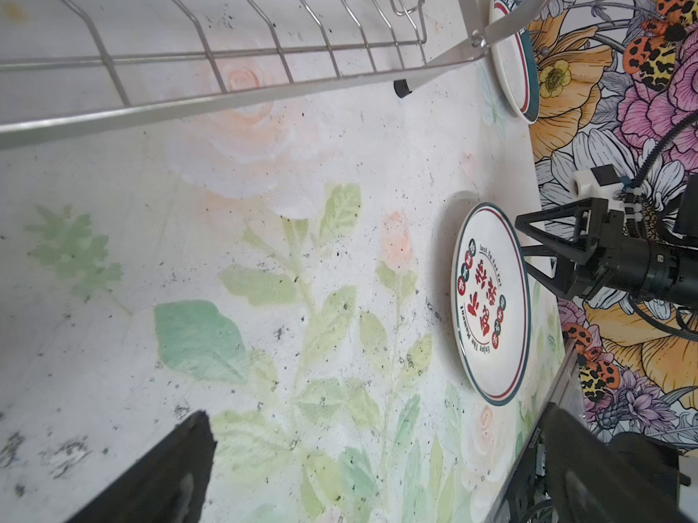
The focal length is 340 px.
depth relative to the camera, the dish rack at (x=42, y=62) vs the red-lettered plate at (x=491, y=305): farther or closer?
closer
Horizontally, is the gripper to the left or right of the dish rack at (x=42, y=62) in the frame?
right
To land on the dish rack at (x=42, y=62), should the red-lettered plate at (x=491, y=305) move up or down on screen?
up
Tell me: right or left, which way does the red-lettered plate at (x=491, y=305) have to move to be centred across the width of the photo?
left
